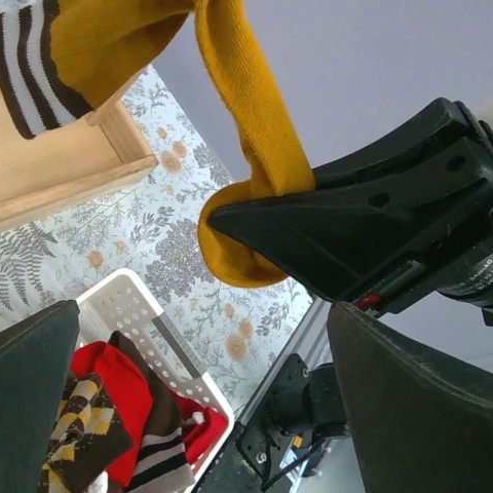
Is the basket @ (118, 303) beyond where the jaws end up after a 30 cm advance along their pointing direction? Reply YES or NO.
NO.
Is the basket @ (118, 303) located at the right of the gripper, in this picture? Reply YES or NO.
NO.
